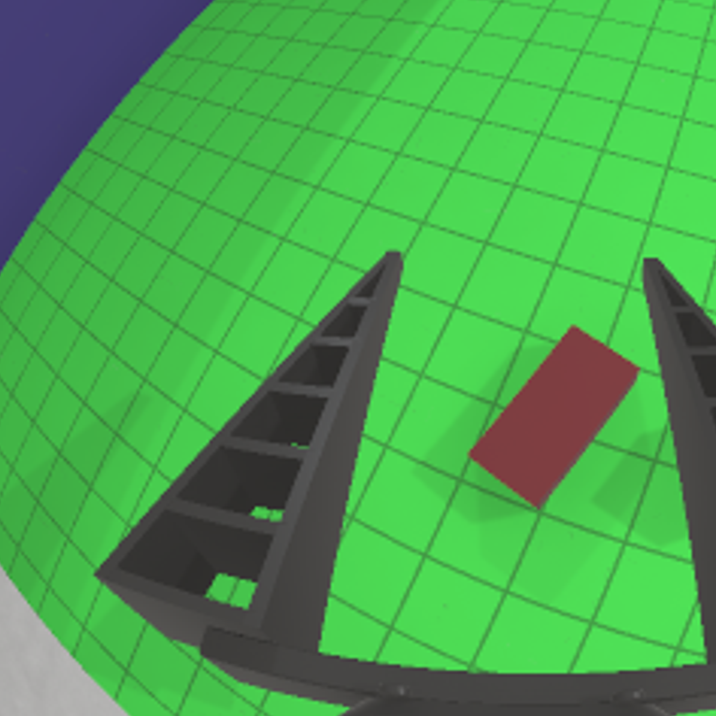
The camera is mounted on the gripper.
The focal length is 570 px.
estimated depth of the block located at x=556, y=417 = 238 millimeters
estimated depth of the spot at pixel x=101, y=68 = 450 millimeters
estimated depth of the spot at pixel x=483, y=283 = 294 millimeters
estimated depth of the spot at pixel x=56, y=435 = 371 millimeters
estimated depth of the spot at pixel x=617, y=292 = 265 millimeters
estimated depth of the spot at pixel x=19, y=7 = 358 millimeters
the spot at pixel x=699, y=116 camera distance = 275 millimeters
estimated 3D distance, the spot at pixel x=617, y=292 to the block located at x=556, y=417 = 78 millimeters
